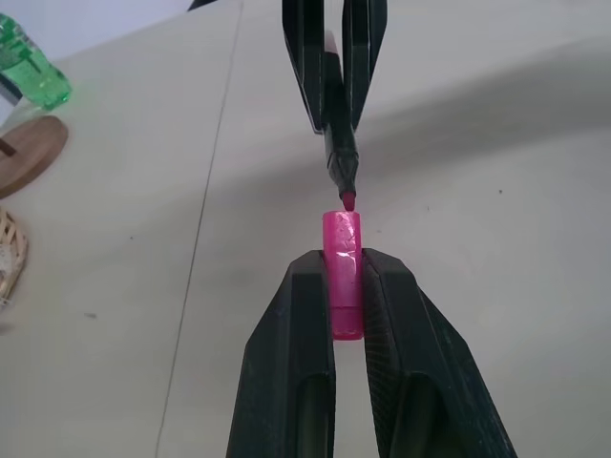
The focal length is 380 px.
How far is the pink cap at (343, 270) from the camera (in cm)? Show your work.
Actual size ≈ 3.3 cm
Endpoints: (341, 211), (346, 339)
Size in pixels = √((346 - 341)² + (339 - 211)²) = 128 px
Distance from the camera = focal length × actual size / size in pixels = 380 × 3.3 / 128 = 9.8 cm
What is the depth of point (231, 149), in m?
0.380
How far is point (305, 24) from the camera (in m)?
0.124
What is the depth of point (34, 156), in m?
0.507
